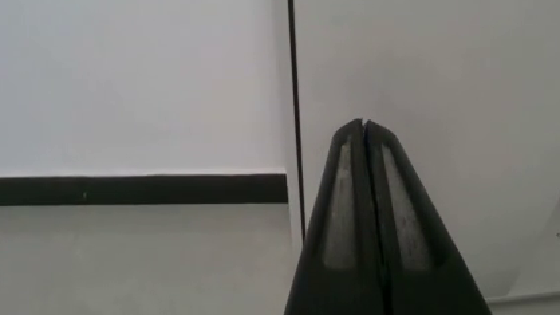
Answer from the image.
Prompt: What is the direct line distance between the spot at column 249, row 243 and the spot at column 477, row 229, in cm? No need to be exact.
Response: 34 cm

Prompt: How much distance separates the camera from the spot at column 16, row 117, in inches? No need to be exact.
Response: 23 in.

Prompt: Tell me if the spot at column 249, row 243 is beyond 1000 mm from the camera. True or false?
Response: false

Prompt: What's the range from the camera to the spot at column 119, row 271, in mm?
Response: The spot at column 119, row 271 sits about 590 mm away.

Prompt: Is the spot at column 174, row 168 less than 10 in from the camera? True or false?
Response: false

